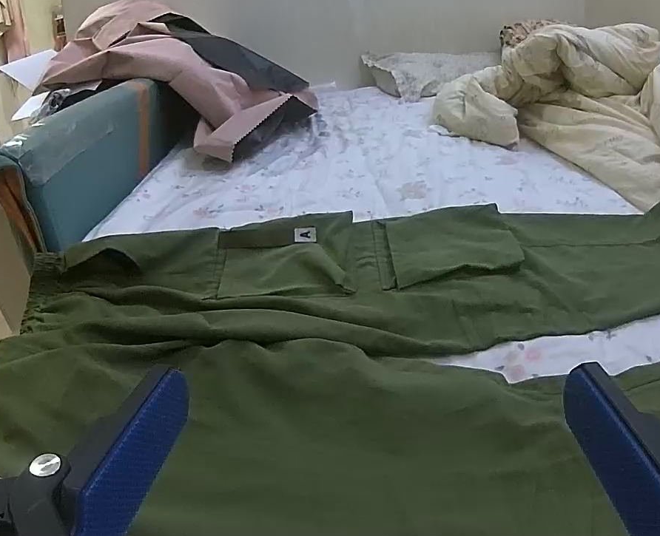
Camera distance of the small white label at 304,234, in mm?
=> About 617 millimetres.
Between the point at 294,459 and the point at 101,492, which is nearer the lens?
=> The point at 101,492.
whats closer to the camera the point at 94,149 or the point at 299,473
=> The point at 299,473.
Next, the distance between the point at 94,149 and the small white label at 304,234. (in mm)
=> About 388 millimetres.
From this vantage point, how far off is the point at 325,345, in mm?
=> About 416 millimetres.
